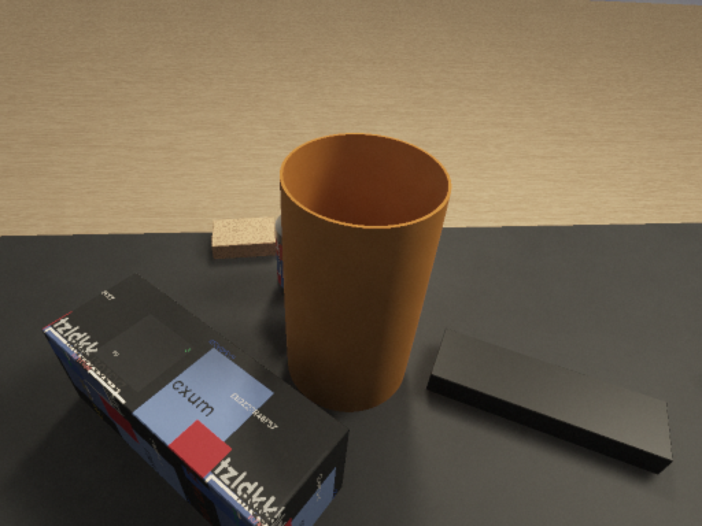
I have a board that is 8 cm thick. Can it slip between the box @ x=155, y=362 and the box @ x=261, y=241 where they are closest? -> Yep
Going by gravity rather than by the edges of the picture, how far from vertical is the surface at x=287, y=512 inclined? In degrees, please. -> 1
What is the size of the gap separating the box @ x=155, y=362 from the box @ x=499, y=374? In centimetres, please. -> 14
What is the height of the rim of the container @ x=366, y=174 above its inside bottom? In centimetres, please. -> 23
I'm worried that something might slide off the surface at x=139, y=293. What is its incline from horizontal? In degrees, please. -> 0
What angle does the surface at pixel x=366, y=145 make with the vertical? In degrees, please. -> 0
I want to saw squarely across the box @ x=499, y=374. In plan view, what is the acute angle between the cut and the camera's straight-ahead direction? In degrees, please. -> 22
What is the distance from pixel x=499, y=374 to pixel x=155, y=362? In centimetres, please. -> 33
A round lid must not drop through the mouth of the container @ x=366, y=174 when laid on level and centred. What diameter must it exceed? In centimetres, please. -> 13
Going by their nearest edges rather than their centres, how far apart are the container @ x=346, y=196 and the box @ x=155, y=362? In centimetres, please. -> 5
